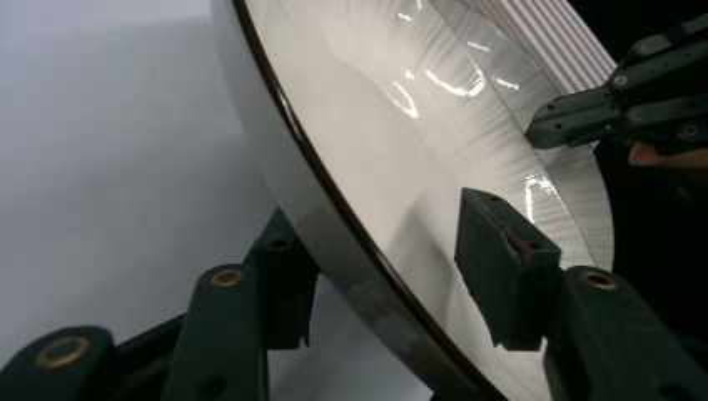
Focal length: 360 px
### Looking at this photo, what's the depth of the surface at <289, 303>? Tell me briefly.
77 mm, roughly.

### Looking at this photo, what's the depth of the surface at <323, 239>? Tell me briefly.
64 mm, roughly.

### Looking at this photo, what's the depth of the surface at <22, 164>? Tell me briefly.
112 mm, roughly.

